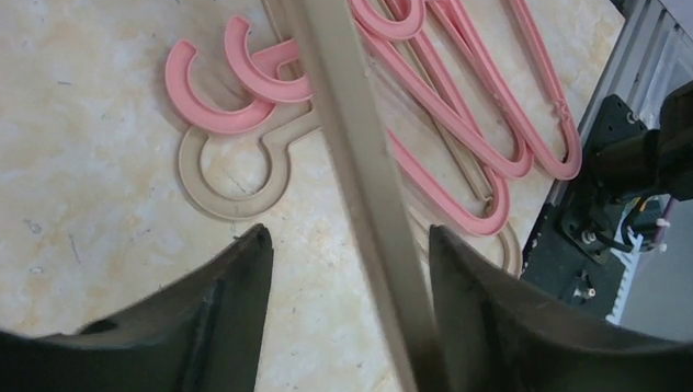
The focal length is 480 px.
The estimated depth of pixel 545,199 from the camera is 0.47 m.
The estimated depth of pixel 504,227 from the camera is 0.43 m.
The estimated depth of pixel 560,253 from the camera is 0.45 m.
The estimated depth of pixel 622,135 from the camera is 0.52 m.
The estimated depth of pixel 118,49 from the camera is 0.31 m.
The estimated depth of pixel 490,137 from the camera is 0.45 m.
